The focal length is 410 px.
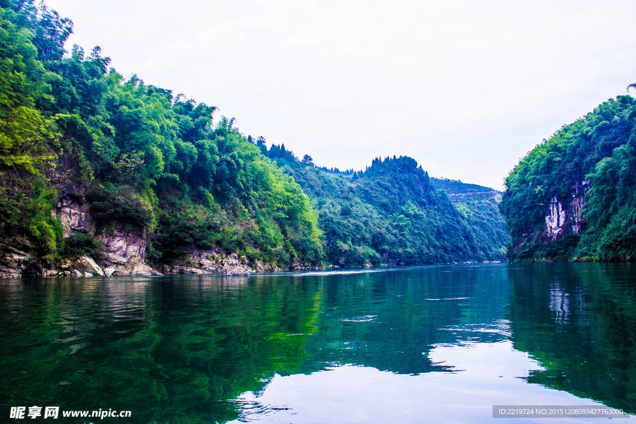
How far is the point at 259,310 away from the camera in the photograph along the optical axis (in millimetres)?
10141

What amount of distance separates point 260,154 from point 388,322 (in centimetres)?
6291

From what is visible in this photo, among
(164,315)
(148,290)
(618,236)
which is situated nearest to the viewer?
(164,315)

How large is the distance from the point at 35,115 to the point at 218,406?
31304 mm

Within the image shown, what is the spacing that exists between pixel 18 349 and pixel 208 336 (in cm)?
256

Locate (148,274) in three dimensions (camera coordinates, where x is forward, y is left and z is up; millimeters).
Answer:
(34250, 14264, -5216)

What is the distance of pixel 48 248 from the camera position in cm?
2575

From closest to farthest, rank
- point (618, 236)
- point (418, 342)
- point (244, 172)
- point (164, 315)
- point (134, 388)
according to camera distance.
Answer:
point (134, 388), point (418, 342), point (164, 315), point (618, 236), point (244, 172)

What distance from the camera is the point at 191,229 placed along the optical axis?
138 ft

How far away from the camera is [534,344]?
5.90 meters

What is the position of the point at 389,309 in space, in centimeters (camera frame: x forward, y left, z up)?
(1017, -177, -243)

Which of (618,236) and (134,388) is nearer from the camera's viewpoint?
(134,388)

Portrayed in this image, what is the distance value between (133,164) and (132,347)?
37.1 m

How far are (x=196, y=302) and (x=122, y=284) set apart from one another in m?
9.74

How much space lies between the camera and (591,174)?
5422 centimetres

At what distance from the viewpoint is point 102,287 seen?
17.2 metres

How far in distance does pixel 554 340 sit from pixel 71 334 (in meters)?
7.50

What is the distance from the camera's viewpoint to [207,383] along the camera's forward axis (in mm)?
4328

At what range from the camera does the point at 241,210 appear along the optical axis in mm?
57656

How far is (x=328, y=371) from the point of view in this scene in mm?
4844

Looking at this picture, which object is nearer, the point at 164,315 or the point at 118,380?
the point at 118,380

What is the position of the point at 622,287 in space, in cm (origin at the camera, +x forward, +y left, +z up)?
(1394, -1039, -257)
